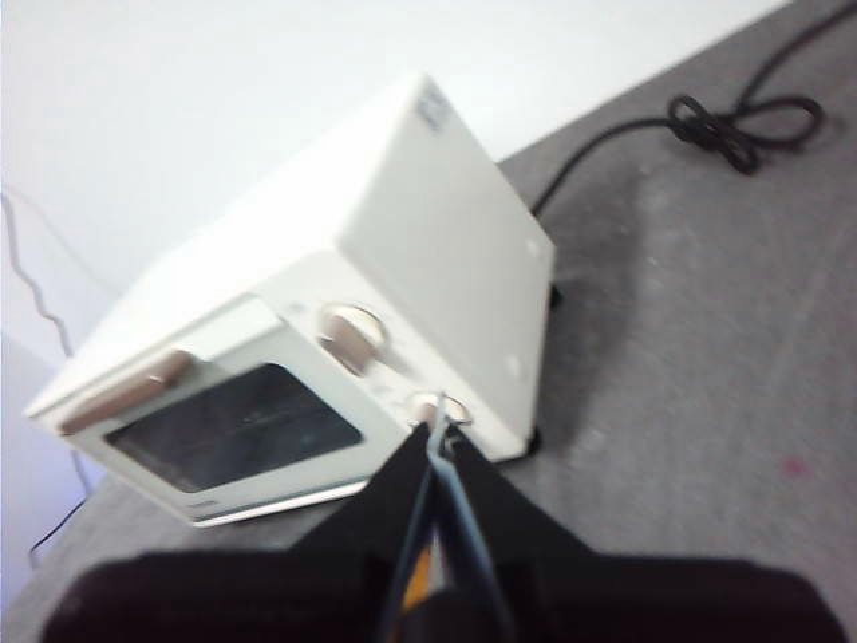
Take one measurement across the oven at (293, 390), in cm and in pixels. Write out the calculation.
True size ≈ 39.0 cm
Edge pixels: (150, 497), (531, 215)
Size in the image = √((531 - 150)² + (497 - 215)²) = 474 px
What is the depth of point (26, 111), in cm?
87.8
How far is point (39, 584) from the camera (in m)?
0.780
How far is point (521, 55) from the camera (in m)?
0.701
